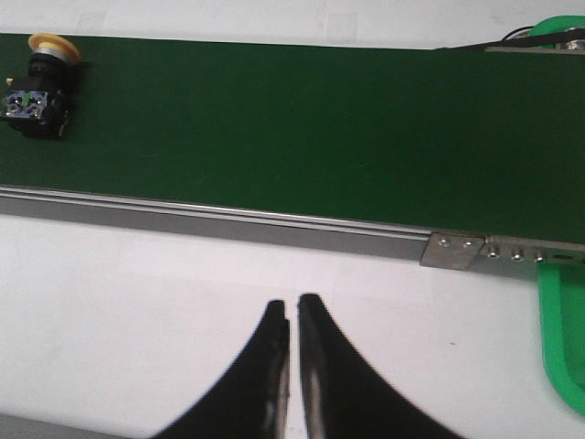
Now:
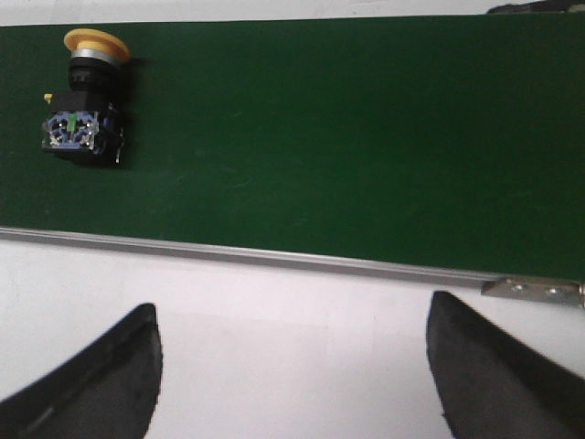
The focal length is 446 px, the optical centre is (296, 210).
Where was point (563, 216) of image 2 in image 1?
[475, 189]
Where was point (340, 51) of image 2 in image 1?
[316, 68]
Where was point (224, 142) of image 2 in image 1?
[221, 129]
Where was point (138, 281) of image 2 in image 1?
[133, 251]
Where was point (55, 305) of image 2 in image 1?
[56, 269]
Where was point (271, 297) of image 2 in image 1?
[249, 266]
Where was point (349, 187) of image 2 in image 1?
[318, 165]
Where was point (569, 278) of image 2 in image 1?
[479, 232]
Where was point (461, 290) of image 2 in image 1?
[404, 261]
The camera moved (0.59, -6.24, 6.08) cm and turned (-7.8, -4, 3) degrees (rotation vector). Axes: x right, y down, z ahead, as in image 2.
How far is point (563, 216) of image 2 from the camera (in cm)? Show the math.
In image 1: (475, 189)
Lens distortion: small
Corrected for the turn = (475, 189) rotated by (7.8, 4, -3) degrees = (513, 115)
Shift in y = 115 - 216 = -101 px
Pixels from centre = 115 - 210 = -95 px
Depth = (focal length * move down - pixels from centre * move ahead) / shift = (446 * (-6.24) - (-95) * 6.08) / (-101) = (-2783.04 - (-577.6)) / (-101) = -2205.44 / (-101) = 21.8 cm
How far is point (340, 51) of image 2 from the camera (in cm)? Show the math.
In image 1: (316, 68)
Lens distortion: small
Corrected for the turn = (316, 68) rotated by (7.8, 4, -3) degrees = (340, -5)
Shift in y = -5 - 51 = -56 px
Pixels from centre = -5 - 210 = -215 px
Depth = (focal length * move down - pixels from centre * move ahead) / shift = (446 * (-6.24) - (-215) * 6.08) / (-56) = (-2783.04 - (-1307.2)) / (-56) = -1475.84 / (-56) = 26.4 cm
